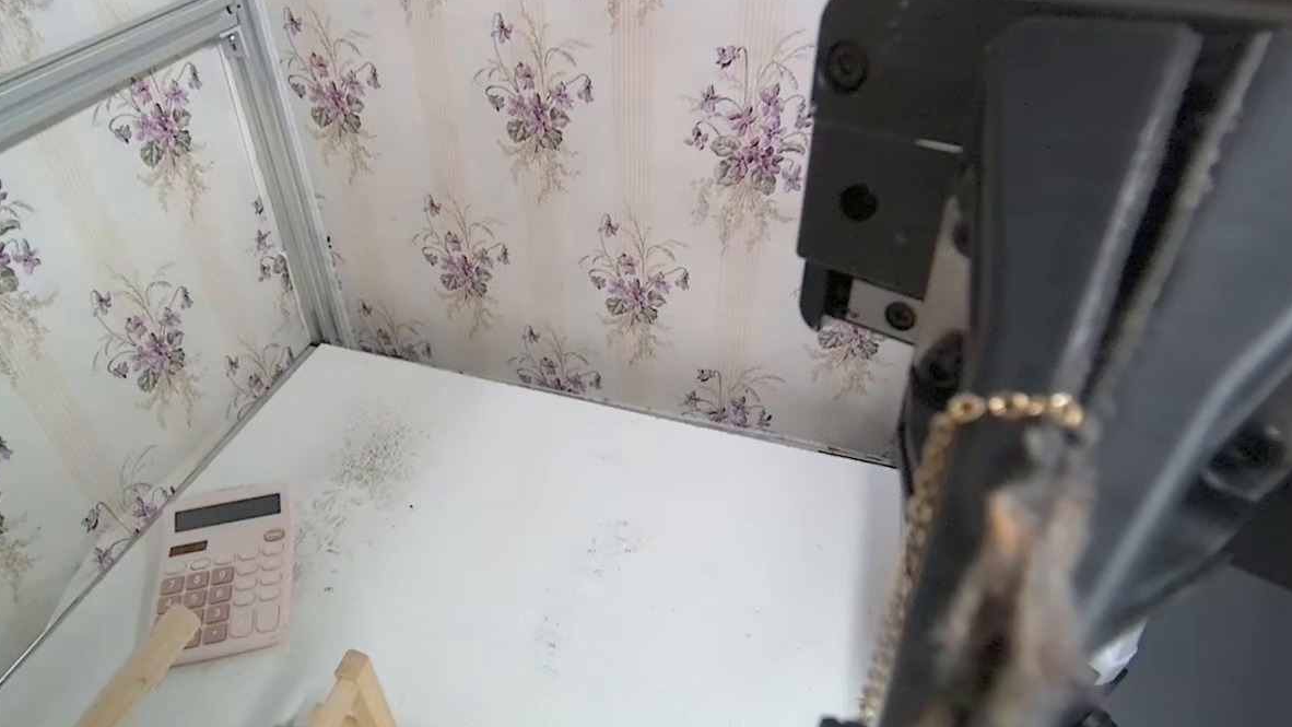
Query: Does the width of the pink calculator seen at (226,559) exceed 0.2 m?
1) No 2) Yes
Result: 1)
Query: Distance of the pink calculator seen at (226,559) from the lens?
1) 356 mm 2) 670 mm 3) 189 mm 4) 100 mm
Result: 2)
